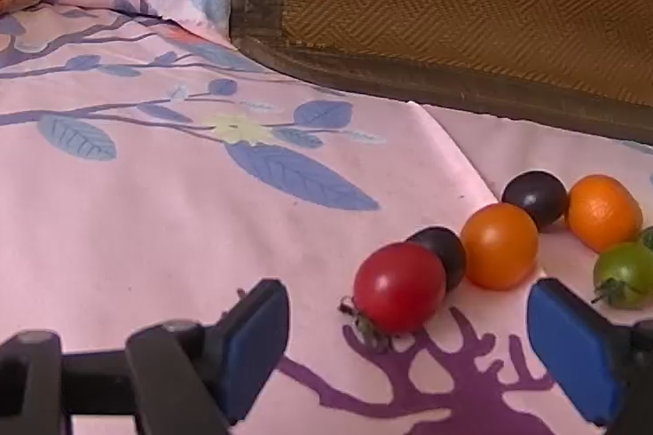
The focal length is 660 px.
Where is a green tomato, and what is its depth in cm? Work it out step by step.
Location: (625, 272)
Edge pixels: (627, 242), (627, 308)
Size in pixels = 308 - 242 = 66 px
Physical size ≈ 2.6 cm
Depth = focal length × physical size / size in pixels = 660 × 2.6 / 66 = 26.0 cm
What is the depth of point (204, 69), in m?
0.358
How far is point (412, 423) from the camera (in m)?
0.177
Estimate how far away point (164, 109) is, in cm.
29.9
